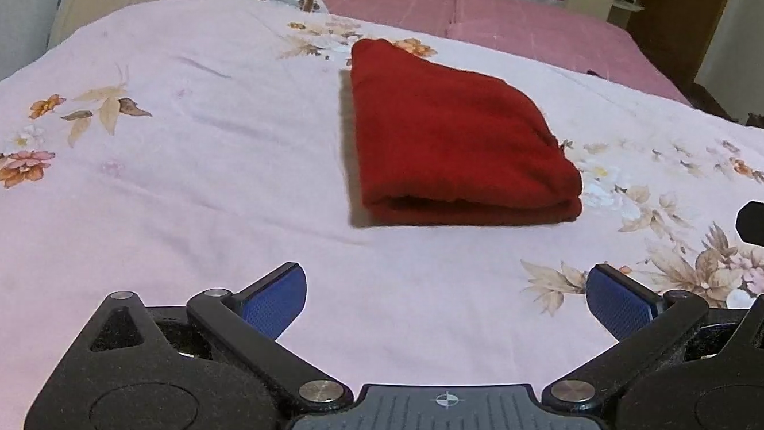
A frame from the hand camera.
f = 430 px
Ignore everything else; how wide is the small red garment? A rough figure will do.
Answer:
0.22 m.
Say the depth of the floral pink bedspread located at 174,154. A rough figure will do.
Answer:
0.41 m.
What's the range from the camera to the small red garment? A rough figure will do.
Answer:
0.43 m.
